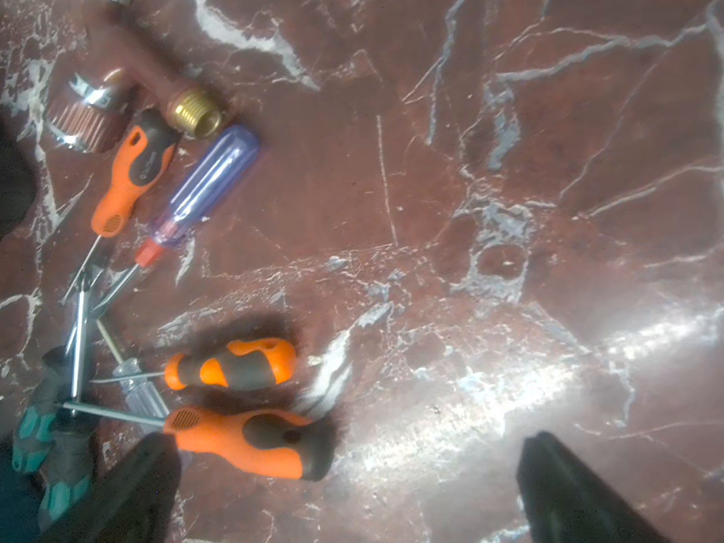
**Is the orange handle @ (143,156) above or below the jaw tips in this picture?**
Above

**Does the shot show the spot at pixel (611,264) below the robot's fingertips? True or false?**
False

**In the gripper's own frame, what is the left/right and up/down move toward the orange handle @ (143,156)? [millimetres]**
left 114 and up 20

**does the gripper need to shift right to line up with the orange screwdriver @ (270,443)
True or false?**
False

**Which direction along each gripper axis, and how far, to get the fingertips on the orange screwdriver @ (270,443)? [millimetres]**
left 41, down 102 and forward 77

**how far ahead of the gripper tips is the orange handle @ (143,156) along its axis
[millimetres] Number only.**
152

